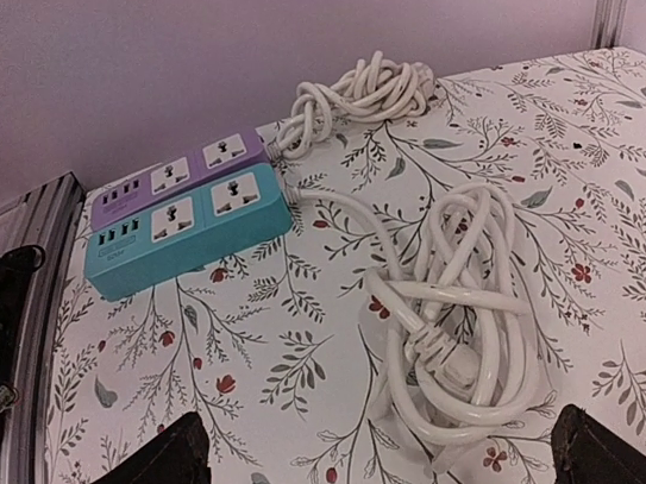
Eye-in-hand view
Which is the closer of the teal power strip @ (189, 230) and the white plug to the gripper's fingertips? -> The white plug
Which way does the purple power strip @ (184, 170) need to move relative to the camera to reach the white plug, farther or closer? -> Closer
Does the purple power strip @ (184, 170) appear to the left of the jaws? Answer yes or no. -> Yes
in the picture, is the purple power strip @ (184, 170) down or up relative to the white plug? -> Up
